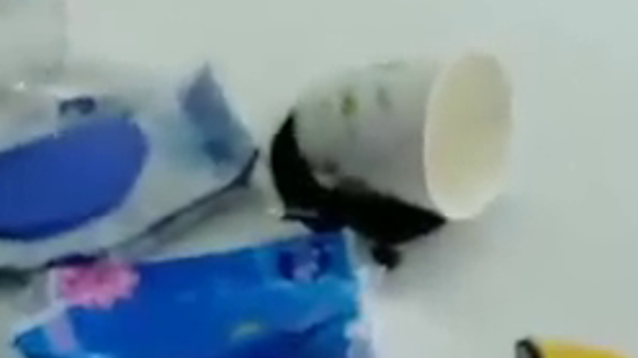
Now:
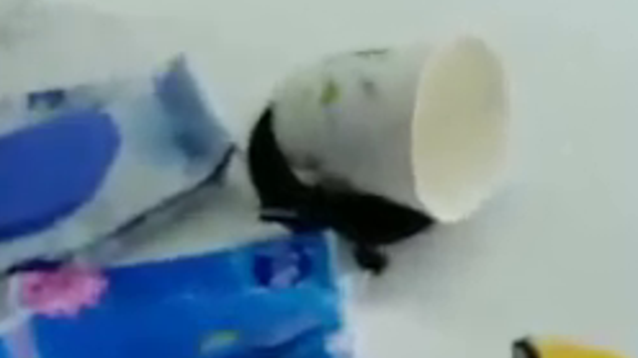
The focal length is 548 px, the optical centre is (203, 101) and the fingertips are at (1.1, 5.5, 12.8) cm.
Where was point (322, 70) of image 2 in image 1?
[340, 83]
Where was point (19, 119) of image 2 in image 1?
[51, 126]
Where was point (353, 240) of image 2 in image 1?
[370, 238]
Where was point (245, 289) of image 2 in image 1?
[269, 282]
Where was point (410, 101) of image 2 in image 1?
[422, 112]
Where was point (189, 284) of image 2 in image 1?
[215, 278]
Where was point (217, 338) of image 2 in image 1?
[244, 327]
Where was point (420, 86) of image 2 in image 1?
[432, 98]
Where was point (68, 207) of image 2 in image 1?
[101, 208]
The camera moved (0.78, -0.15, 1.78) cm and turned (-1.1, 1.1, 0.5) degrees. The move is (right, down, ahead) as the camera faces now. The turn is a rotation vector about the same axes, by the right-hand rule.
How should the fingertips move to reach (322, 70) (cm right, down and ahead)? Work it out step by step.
In image 1: (340, 83)
Lens distortion: small
With the camera's turn undone = (340, 83) rotated by (1.1, -1.1, -0.5) degrees = (329, 71)
Parallax in x = 329 − 322 = 7 px, too small to triangulate
Estimated depth ≈ 21.3 cm
Right of the camera = (x − centre x) × depth ÷ focal length = (322 − 203) × 21.3 ÷ 548 = 4.6 cm
Down from the camera = (y − centre y) × depth ÷ focal length = (70 − 101) × 21.3 ÷ 548 = -1.2 cm
From the fingertips = (right, down, depth) − fingertips = (4.6, -1.2, 21.3) − (1.1, 5.5, 12.8) = (3.5, -6.7, 8.5) cm
Is that point where the fingertips would close? no
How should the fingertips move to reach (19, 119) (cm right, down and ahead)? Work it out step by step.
In image 1: (51, 126)
Lens distortion: too large to triangulate
Estimated depth ≈ 30.3 cm
Right of the camera ≈ -10.6 cm
Down from the camera ≈ 1.0 cm
From the fingertips = (right, down, depth) − fingertips = (-10.6, 1.0, 30.3) − (1.1, 5.5, 12.8) = (-11.7, -4.5, 17.5) cm
Is that point where the fingertips would close? no
